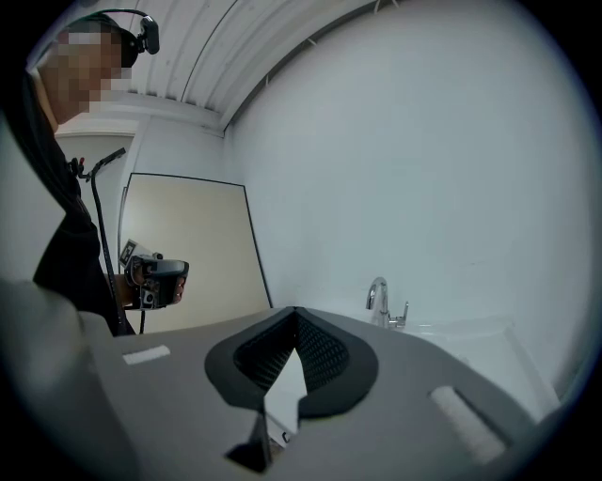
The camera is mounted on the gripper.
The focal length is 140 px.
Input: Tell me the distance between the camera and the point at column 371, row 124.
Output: 486 millimetres.
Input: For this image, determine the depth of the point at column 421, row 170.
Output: 388 millimetres.
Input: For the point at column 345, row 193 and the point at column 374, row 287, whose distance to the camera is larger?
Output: The point at column 345, row 193.
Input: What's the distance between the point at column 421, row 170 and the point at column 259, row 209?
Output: 999 millimetres.
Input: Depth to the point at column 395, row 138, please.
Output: 432 millimetres.
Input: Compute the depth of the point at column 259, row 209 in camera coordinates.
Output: 1053 millimetres.
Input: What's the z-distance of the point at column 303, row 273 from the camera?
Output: 783 millimetres.
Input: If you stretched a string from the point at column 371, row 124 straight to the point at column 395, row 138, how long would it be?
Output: 135 millimetres.
